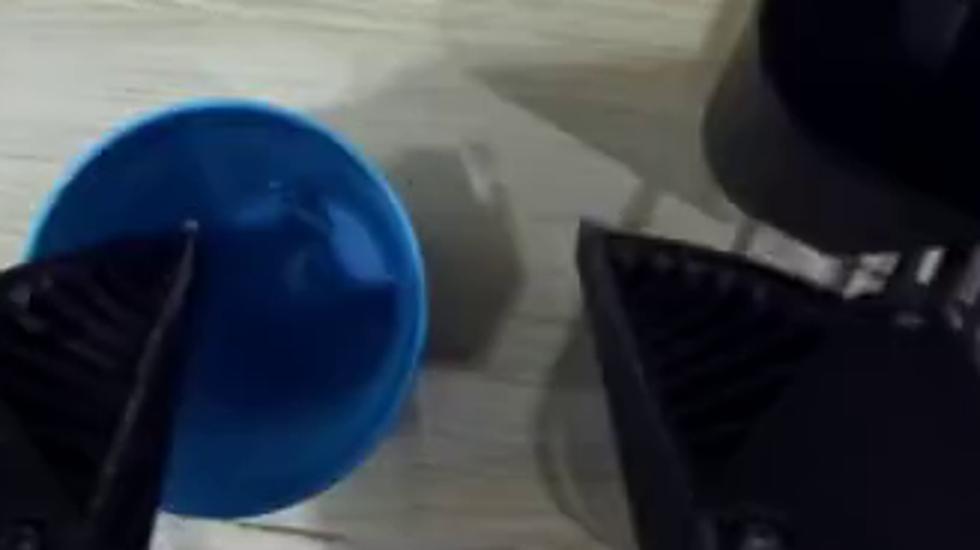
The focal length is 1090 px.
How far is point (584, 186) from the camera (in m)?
0.300
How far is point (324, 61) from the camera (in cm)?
30.9
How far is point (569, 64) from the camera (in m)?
0.304
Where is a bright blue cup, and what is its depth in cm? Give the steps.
Pixel: (228, 165)
Endpoints: (155, 114), (345, 474)
Size in pixels = sqrt((345 - 155)**2 + (474 - 114)**2) = 407 px
Real size ~ 7.9 cm
Depth = focal length * real size / size in pixels = 1090 * 7.9 / 407 = 21.2 cm
